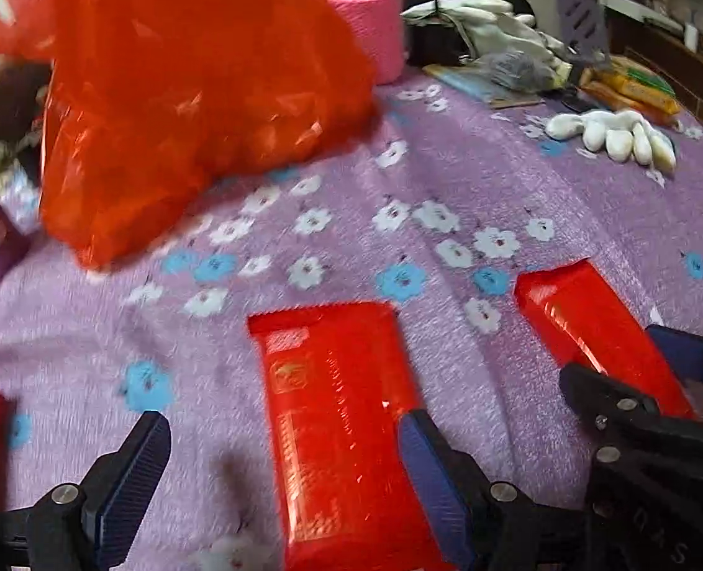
<question>Hey, which is nearer the camera, the point at (363, 220) or the point at (554, 113)? Answer in a sentence.</question>
<answer>In the comparison between the point at (363, 220) and the point at (554, 113), the closer to the camera is the point at (363, 220).</answer>
<question>For this image, is the point at (177, 290) less than 5.2 inches away from the camera? Yes or no?</question>
<answer>No.</answer>
<question>what's the real distance the point at (467, 254) to the point at (102, 94)
No need to be exact. Answer in a sentence.</question>
<answer>Measured in 3D, the distance from the point at (467, 254) to the point at (102, 94) is 8 inches.</answer>
<question>Find the distance between the point at (467, 254) and the camera. No need to be exact. Answer in a sentence.</question>
<answer>The point at (467, 254) has a depth from the camera of 7 inches.</answer>
<question>Which of the two, the point at (451, 247) or the point at (488, 406), is further from the camera? Answer in a sentence.</question>
<answer>Between the point at (451, 247) and the point at (488, 406), the one lying at greater depth is the point at (451, 247).</answer>
<question>Quick one: depth of the point at (102, 94)? No need to be exact. Answer in a sentence.</question>
<answer>The estimated depth of the point at (102, 94) from the camera is 6 inches.</answer>
